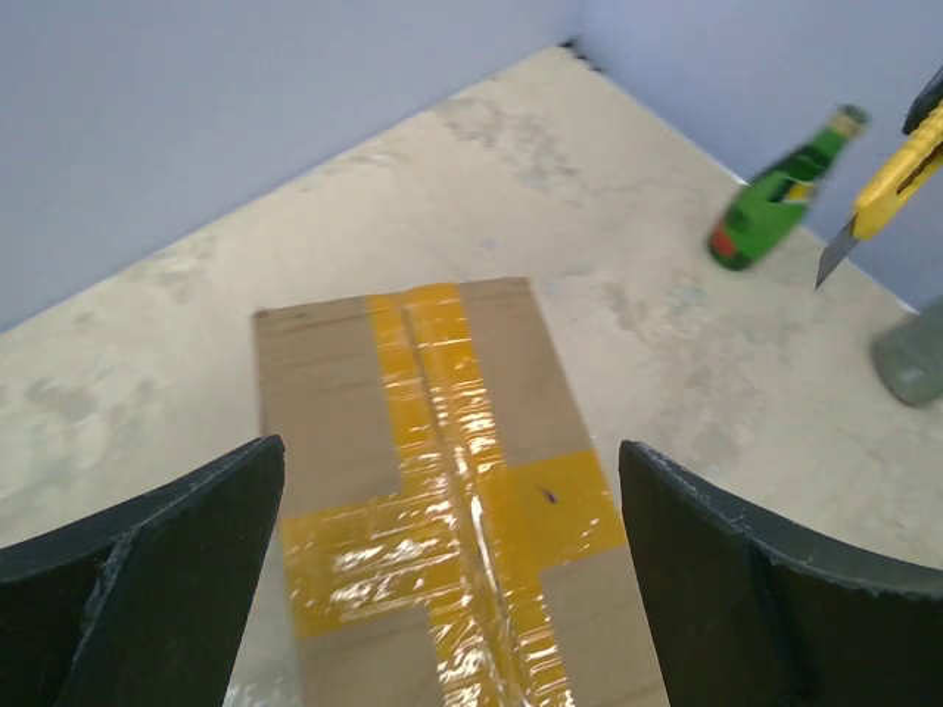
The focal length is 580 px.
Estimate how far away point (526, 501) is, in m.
0.266
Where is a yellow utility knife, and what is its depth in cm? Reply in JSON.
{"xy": [905, 173], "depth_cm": 19.2}
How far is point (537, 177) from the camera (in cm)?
63.8
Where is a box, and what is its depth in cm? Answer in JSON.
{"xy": [460, 573], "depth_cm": 24.4}
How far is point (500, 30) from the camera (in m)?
0.658
